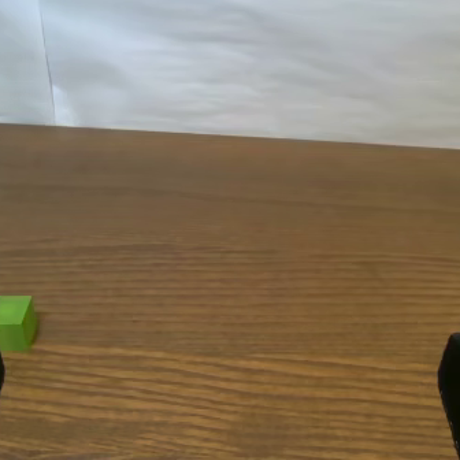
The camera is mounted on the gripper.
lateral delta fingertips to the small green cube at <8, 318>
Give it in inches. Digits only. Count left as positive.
5.5
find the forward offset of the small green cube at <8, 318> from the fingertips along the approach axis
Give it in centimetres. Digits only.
15.0
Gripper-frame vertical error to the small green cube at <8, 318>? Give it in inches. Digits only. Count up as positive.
-4.8
